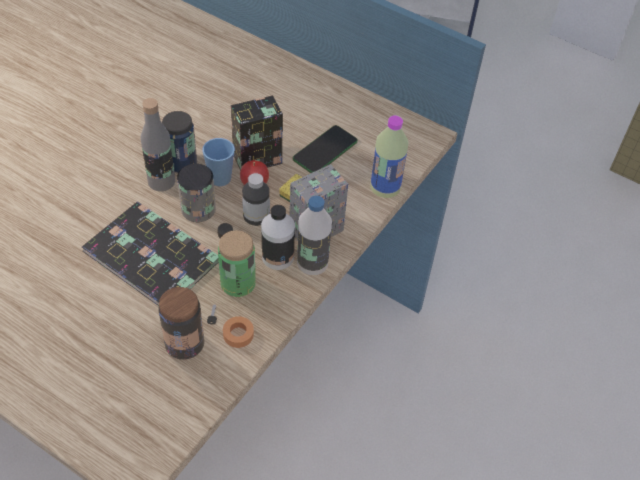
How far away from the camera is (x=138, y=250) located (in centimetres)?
176.4

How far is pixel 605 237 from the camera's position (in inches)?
112.15

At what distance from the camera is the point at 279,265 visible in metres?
1.756

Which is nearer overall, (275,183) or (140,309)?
(140,309)

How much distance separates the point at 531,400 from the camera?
2.462m

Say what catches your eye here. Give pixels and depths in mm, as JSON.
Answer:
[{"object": "jar", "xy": [181, 138], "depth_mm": 1831}]

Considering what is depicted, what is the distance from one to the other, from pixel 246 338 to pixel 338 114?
666mm

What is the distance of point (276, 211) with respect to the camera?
5.478ft

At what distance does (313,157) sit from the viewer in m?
1.956

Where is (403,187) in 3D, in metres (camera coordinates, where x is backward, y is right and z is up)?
(-1.923, 0.185, 0.117)

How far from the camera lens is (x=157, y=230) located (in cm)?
179.9

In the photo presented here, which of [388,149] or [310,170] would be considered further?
[310,170]

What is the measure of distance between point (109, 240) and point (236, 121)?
362 millimetres

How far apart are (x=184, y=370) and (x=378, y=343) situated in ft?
3.403

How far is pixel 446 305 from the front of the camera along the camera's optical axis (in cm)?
265.3

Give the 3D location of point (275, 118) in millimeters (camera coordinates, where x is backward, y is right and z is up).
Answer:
(-1832, -94, 257)

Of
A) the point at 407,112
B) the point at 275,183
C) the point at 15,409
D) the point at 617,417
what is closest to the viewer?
the point at 15,409

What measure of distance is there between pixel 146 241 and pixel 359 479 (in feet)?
3.069
